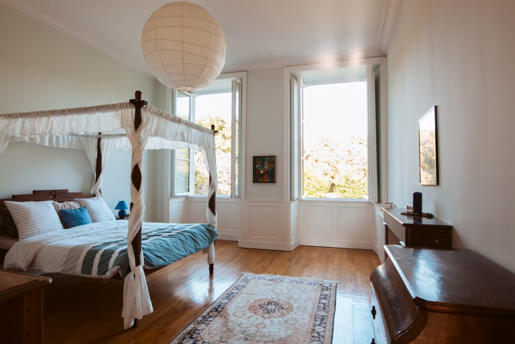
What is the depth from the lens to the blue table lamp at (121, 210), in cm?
492.2
